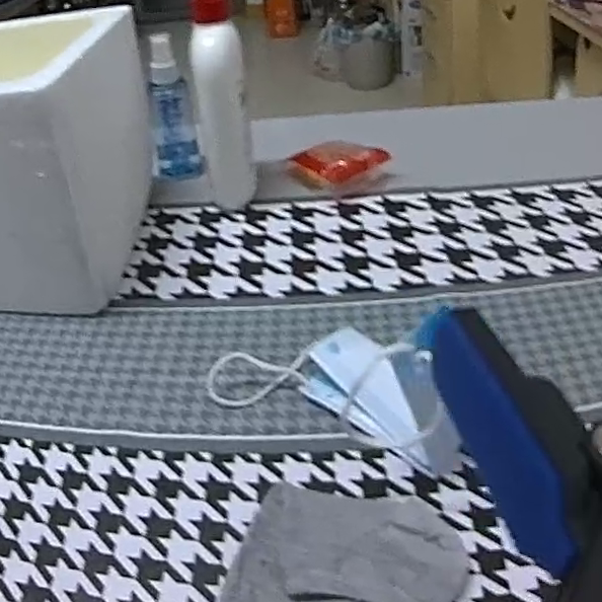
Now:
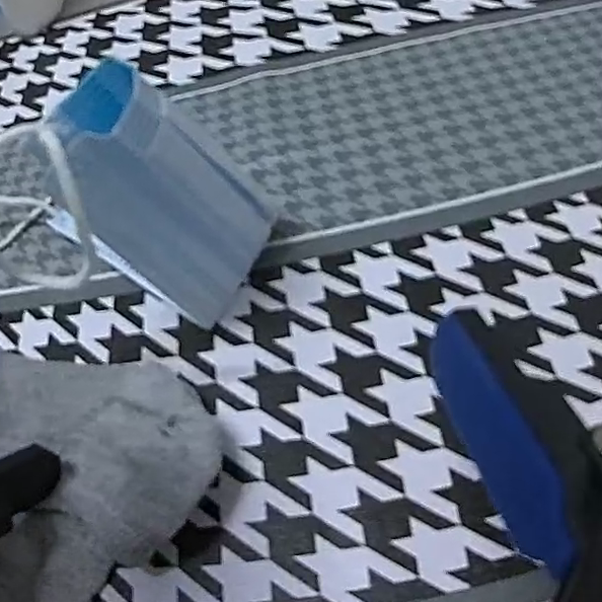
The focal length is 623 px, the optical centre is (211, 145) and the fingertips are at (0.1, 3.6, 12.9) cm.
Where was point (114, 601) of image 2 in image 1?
out of view
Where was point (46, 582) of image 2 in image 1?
out of view
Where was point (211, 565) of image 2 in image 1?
out of view
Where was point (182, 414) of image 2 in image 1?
[443, 534]
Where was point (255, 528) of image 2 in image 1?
out of view
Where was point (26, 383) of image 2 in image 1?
[317, 508]
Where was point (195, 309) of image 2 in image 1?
[425, 465]
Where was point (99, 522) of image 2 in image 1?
out of view
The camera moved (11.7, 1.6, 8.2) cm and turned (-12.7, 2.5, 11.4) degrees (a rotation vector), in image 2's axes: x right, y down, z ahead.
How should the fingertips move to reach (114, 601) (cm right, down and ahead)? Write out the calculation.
Same point in image 1: out of view, so can't triangulate
Depth by eye ≈ 13.1 cm
Right of the camera ≈ -2.6 cm
Down from the camera ≈ 12.1 cm
From the fingertips = (right, down, depth) - fingertips = (-2.6, 12.1, 13.1) - (0.1, 3.6, 12.9) = (-2.7, 8.5, 0.2) cm
Between the fingers? no
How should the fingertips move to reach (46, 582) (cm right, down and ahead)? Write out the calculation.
Same point in image 1: out of view, so can't triangulate
Depth by eye ≈ 13.6 cm
Right of the camera ≈ -4.6 cm
Down from the camera ≈ 12.0 cm
From the fingertips = (right, down, depth) - fingertips = (-4.6, 12.0, 13.6) - (0.1, 3.6, 12.9) = (-4.7, 8.4, 0.7) cm
Between the fingers? no
